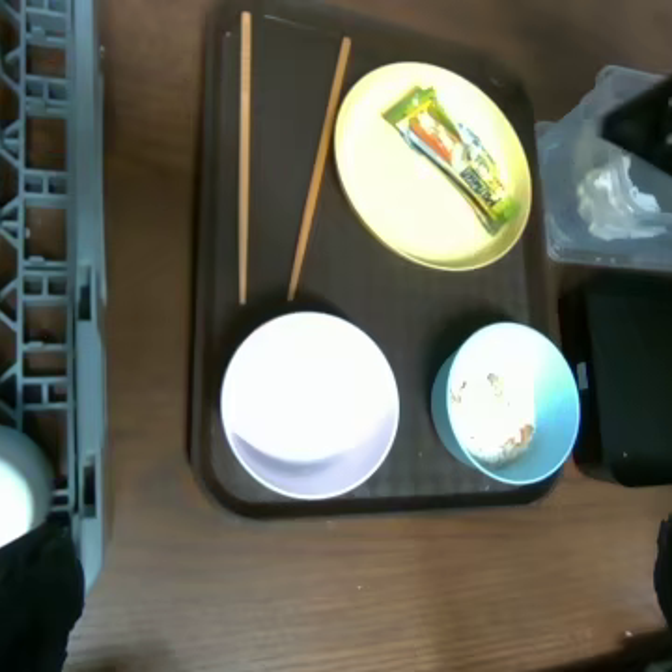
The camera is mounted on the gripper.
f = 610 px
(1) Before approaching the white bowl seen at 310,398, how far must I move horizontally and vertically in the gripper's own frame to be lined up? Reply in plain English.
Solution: To center the white bowl seen at 310,398 on the tool axis, the gripper moves 3.4 cm left and 15.7 cm down.
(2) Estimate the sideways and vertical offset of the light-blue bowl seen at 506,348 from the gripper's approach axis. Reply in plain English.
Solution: In the end effector's frame, pointing the fingers straight at the light-blue bowl seen at 506,348 calls for a shift of 11.8 cm right and 15.0 cm down.
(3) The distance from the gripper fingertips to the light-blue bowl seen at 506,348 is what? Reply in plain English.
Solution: Around 41.1 cm to the light-blue bowl seen at 506,348.
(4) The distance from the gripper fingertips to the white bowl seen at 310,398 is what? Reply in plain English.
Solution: Around 33.8 cm to the white bowl seen at 310,398.
